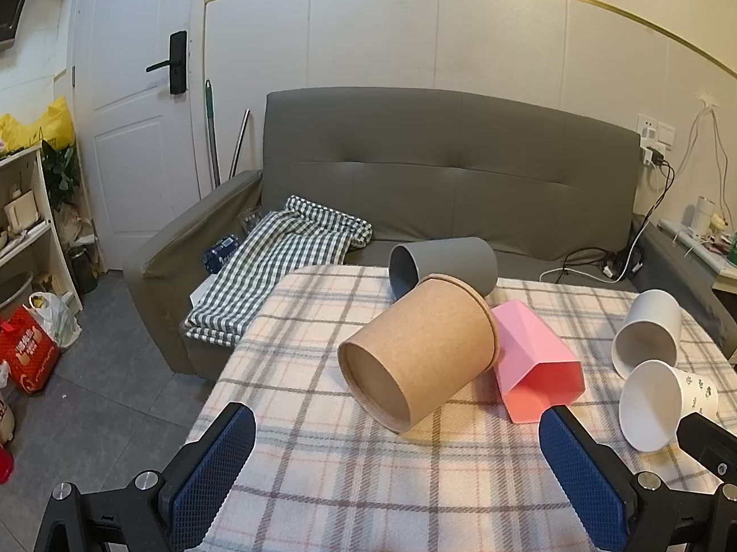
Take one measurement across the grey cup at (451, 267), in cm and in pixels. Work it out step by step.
Real span ≈ 11.7 cm
Edges: (387, 271), (497, 265)
Apparent span = √((497 - 387)² + (271 - 265)²) = 110 px
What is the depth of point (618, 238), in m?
0.911
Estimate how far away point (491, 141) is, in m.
0.850
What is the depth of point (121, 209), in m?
1.206
